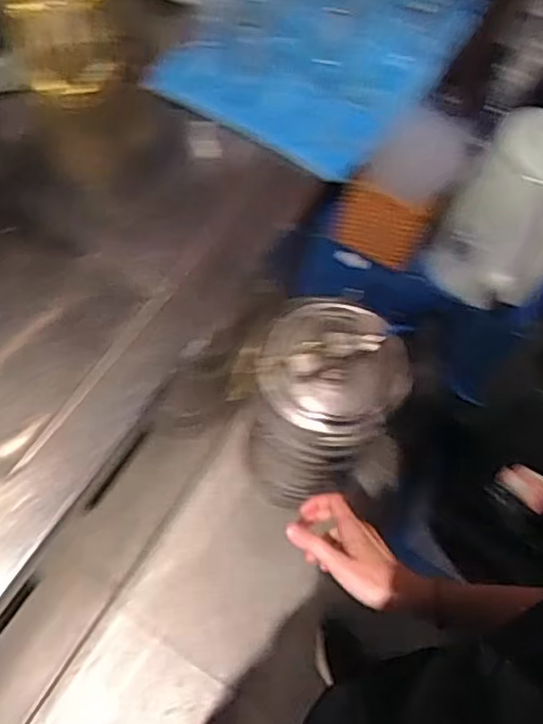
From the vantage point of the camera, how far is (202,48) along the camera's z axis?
879mm

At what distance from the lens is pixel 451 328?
3.583ft

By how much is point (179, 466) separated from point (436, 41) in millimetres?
959

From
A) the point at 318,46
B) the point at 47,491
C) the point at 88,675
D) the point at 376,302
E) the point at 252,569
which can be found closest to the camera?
the point at 47,491

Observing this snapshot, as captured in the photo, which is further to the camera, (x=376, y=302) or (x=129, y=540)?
(x=129, y=540)

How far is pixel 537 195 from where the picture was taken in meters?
0.798

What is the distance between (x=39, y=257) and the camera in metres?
0.807

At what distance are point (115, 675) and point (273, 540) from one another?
419 millimetres

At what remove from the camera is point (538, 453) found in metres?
1.272

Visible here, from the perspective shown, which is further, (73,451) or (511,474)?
(511,474)

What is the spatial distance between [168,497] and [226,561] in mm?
189

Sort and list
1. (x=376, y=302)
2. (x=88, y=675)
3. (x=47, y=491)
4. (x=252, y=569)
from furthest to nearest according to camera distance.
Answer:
(x=252, y=569) → (x=88, y=675) → (x=376, y=302) → (x=47, y=491)

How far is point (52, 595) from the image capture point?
1.262 m

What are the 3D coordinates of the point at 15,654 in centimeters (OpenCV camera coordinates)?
(-49.1, 56.1, 120.6)

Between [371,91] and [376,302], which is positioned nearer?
[371,91]

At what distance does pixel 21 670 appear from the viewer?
3.968 ft

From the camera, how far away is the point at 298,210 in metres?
0.951

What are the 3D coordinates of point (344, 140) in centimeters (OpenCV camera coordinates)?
(10.3, -31.6, 89.7)

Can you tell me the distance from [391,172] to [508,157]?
153mm

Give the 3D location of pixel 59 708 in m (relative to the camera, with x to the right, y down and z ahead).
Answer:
(-0.409, 0.667, 1.220)

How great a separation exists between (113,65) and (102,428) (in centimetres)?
56.0

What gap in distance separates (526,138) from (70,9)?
0.612 metres

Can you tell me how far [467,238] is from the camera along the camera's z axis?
2.996 ft
